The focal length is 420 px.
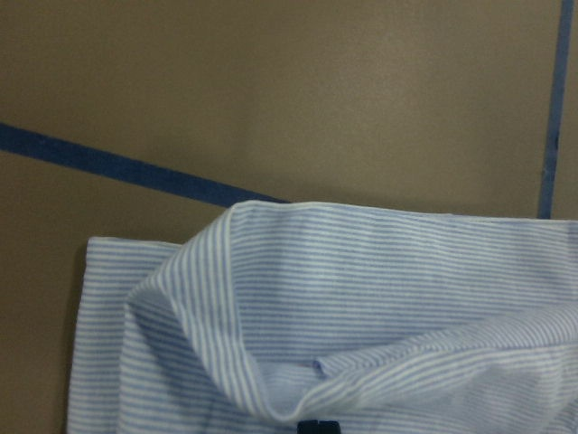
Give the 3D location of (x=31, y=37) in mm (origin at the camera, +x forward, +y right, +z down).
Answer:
(162, -100, -70)

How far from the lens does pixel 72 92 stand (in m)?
0.165

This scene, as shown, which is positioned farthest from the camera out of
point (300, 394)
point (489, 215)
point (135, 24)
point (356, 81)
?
point (489, 215)

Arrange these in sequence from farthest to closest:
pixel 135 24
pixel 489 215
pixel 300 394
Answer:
1. pixel 489 215
2. pixel 135 24
3. pixel 300 394

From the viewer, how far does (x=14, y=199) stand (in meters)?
0.157

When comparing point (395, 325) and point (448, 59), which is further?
point (448, 59)

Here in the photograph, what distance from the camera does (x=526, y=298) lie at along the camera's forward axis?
0.211m

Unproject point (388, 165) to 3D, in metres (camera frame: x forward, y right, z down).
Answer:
(0.208, 0.049, -0.027)

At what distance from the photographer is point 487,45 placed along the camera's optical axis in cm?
23.3

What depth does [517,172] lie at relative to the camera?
23.4 cm

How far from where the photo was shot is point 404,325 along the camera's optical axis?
18.8 centimetres

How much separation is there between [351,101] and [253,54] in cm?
5.2

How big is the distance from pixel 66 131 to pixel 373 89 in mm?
139

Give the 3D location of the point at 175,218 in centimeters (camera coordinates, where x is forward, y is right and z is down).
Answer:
(17.5, -4.7, 0.0)

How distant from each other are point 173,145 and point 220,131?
0.021 m

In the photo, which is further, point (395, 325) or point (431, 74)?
point (431, 74)

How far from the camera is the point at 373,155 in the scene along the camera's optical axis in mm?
206

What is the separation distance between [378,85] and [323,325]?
120 mm

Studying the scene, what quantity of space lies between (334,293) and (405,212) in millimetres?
52

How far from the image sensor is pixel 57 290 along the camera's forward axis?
6.25 inches

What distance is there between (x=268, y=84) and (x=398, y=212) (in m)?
0.083

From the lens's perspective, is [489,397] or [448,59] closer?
[489,397]

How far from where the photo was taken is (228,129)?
184mm
